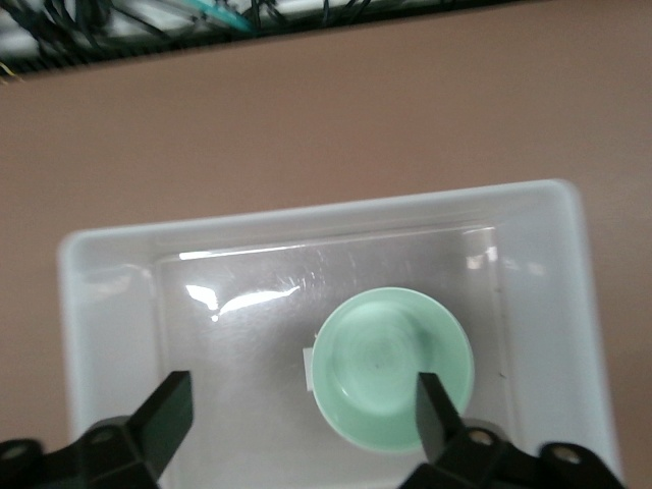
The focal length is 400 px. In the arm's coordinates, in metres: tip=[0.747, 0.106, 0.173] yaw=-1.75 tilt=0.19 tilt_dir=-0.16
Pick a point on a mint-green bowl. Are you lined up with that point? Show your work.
Mint-green bowl: pixel (390, 333)
Going straight down, the gripper lands at: (317, 349)
Error right in the picture ~ 0.061 m
Error up in the picture ~ 0.008 m
Picture right, in the arm's axes = (cos(yaw), sin(yaw)) = (cos(-1.75), sin(-1.75)) = (-0.178, -0.984)
Picture up, in the arm's axes = (-sin(yaw), cos(yaw)) = (0.984, -0.178)
Move = error right * picture right + error up * picture up = 0.061 * (-0.178, -0.984) + 0.008 * (0.984, -0.178) = (-0.003, -0.061) m
Goal = tip + move = (0.747, 0.106) + (-0.003, -0.061) = (0.744, 0.045) m
Length of the move = sqrt((-0.003)**2 + (-0.061)**2) = 0.061 m
Lined up (within 0.02 m)? 0.061 >= 0.02, so no
